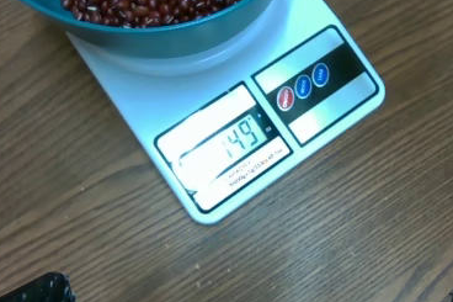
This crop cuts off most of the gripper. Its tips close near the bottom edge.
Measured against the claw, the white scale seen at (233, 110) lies left.
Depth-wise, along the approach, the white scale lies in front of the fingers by 0.17 meters.
